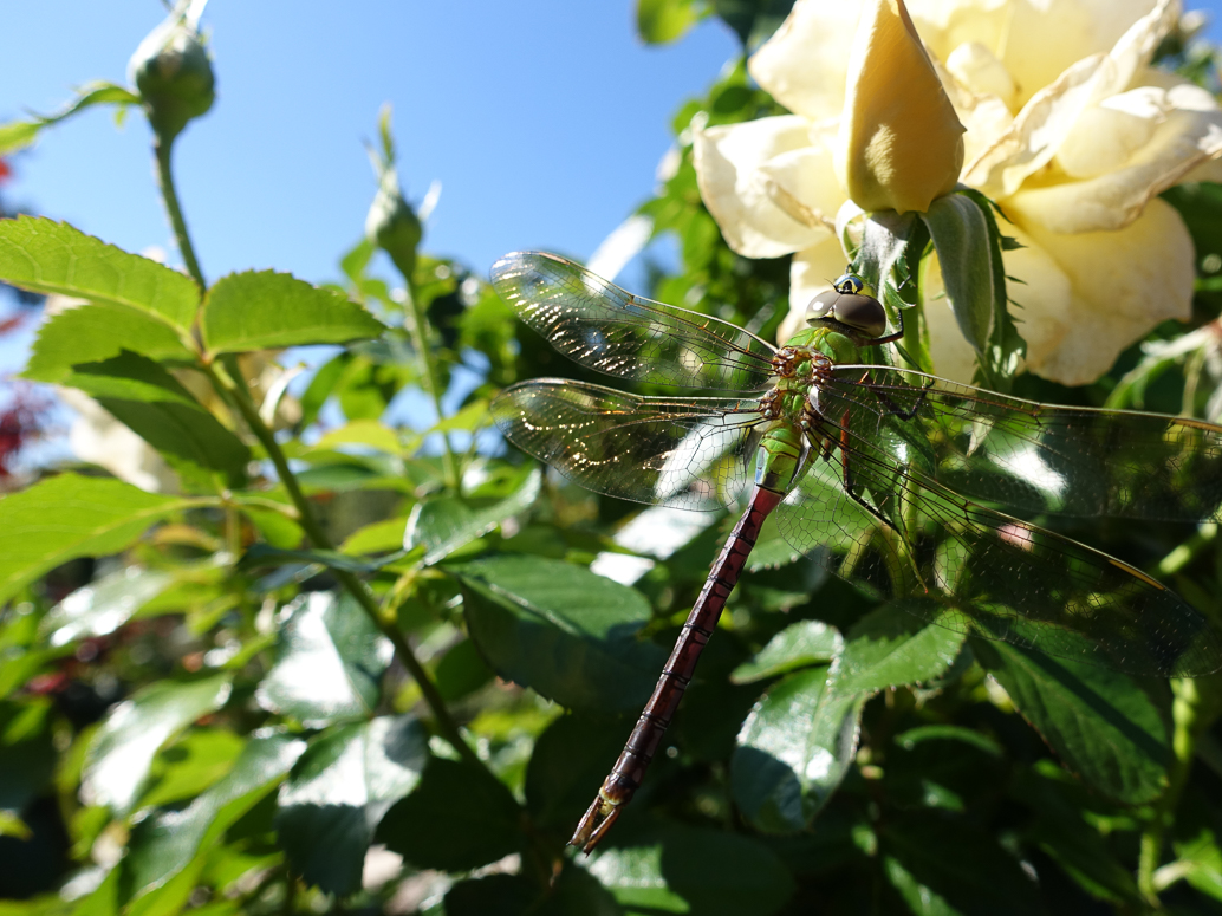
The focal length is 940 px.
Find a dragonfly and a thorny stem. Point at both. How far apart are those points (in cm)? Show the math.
Dragonfly: at (871, 480), depth ≈ 12.9 cm
Thorny stem: at (303, 506), depth ≈ 14.6 cm
Difference in the image plane ≈ 8.6 cm
Depth difference = 14.6 − 12.9 = 1.7 cm
Distance = √(difference in the image plane² + depth difference²) = √(8.6² + 1.7²) = 8.8 cm
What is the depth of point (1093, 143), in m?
0.113
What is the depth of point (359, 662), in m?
0.147
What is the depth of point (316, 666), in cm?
15.0
